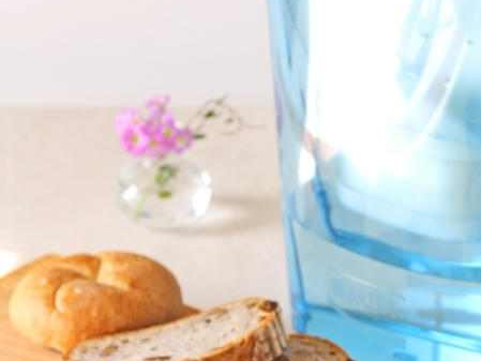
* **the slice of rye bread @ 176,355 camera distance:** 95.7 cm
* **greater camera distance (the glass vase, point 477,224):** the glass vase
* **3D dist the slice of rye bread @ 176,355 to the glass vase @ 164,191:** 25.3 cm
* **camera range gap point 103,174 over point 457,208:** 35.4 cm
* **viewer distance to point 218,168:** 128.2 cm
